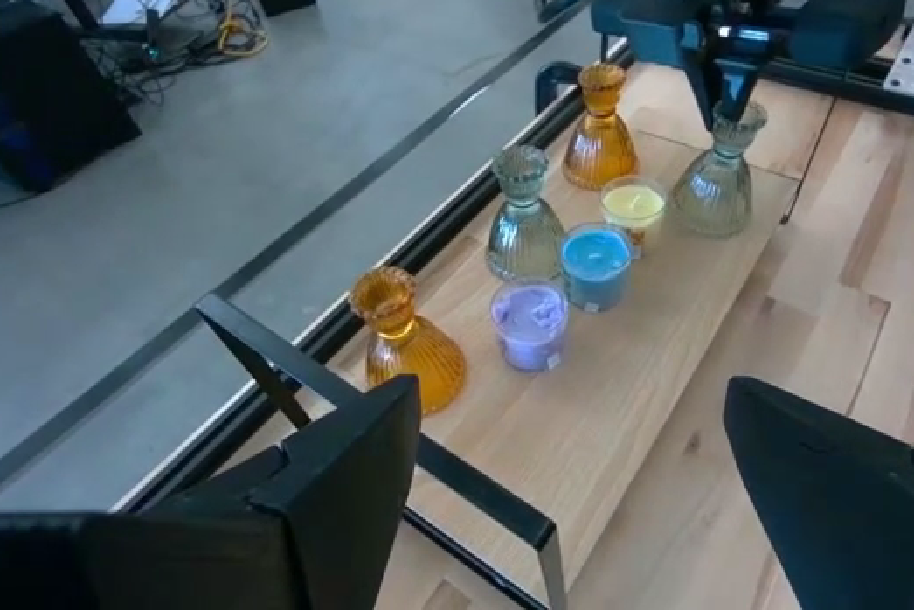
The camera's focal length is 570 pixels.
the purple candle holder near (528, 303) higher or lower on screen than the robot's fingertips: higher
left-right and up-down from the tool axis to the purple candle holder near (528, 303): 0.8 centimetres to the left and 7.6 centimetres down
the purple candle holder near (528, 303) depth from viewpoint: 38.1 centimetres
